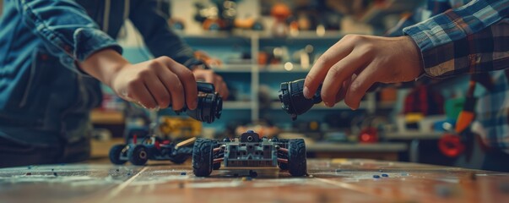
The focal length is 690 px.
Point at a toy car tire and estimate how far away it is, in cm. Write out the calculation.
Pixel: (203, 157)
Edges: (202, 176), (203, 139)
Size in the image = √((203 - 202)² + (176 - 139)²) = 37 px
Real size ≈ 5.7 cm
Distance = focal length × real size / size in the image = 690 × 5.7 / 37 = 106.3 cm
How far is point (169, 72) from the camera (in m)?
1.083
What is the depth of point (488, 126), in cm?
153.5
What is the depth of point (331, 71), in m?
1.038
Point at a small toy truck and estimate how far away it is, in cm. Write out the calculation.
Pixel: (249, 154)
Edges: (192, 154), (305, 154)
Size in the image = 305 - 192 = 113 px
Real size ≈ 17.3 cm
Distance = focal length × real size / size in the image = 690 × 17.3 / 113 = 105.6 cm
